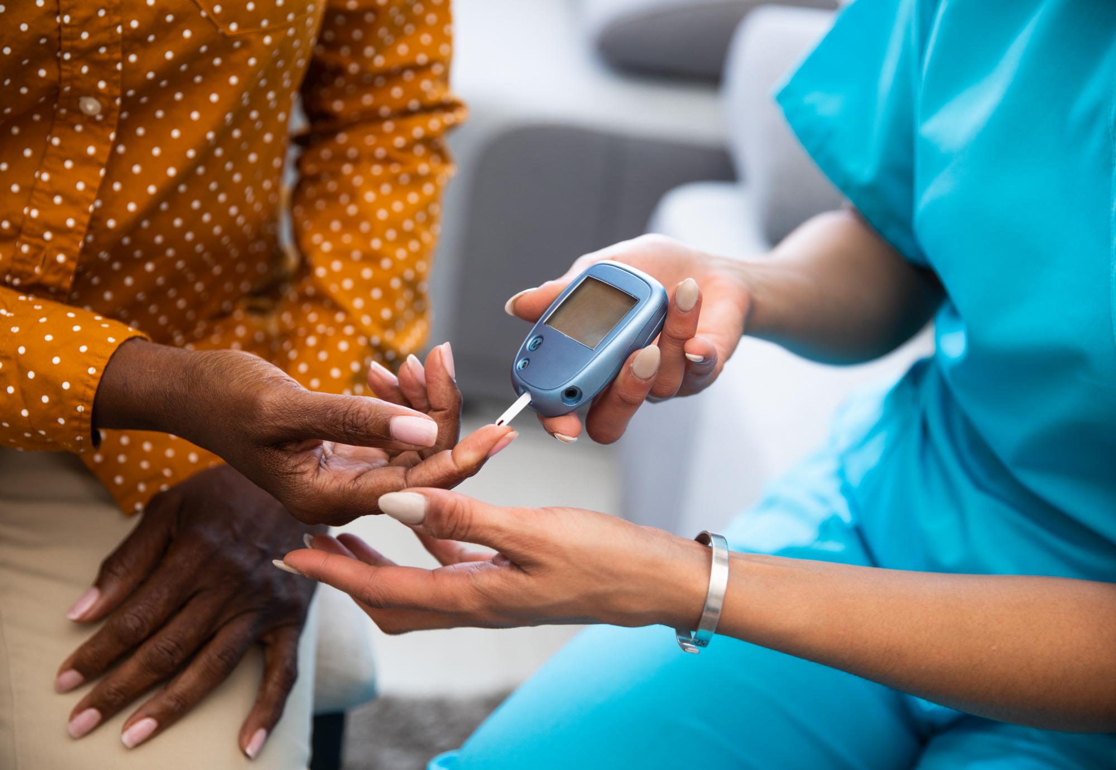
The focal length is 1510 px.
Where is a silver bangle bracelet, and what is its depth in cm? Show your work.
Location: (710, 595)
Endpoints: (696, 651), (722, 534)
Size in the image = √((722 − 696)² + (651 − 534)²) = 120 px
Real size ≈ 5.6 cm
Depth = focal length × real size ÷ size in the image = 1510 × 5.6 ÷ 120 = 70.5 cm
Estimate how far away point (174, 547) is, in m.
0.78
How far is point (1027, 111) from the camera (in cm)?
74.8
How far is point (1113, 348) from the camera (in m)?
0.70
